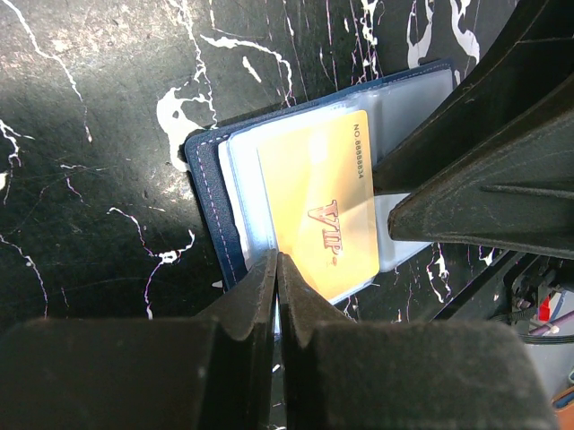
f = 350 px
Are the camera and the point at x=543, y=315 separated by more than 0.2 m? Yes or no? yes
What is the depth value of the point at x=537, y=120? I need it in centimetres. approx. 11.0 cm
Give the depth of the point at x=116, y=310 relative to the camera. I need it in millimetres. approx. 127 mm
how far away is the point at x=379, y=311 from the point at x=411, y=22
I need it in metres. approx. 0.161 m
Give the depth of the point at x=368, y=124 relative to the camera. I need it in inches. approx. 6.1 in
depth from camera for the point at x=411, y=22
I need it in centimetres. approx. 17.3 cm
